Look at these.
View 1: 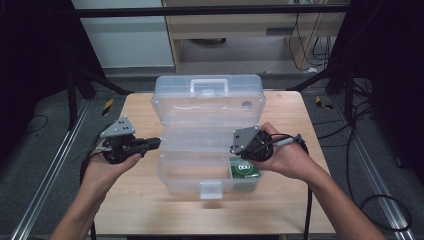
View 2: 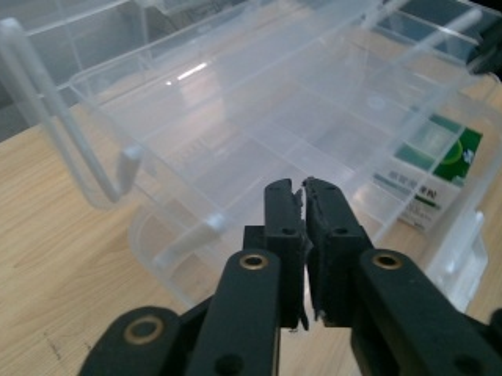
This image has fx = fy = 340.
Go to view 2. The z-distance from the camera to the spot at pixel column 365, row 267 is 6.7 cm.
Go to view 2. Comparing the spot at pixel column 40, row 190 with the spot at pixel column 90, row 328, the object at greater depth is the spot at pixel column 40, row 190.
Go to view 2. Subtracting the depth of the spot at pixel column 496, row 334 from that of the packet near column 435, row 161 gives 25.1 cm.
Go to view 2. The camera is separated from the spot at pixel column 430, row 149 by 31.2 cm.
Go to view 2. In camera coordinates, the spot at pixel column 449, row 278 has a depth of 23.1 cm.
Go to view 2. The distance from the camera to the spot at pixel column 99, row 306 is 31.1 cm.
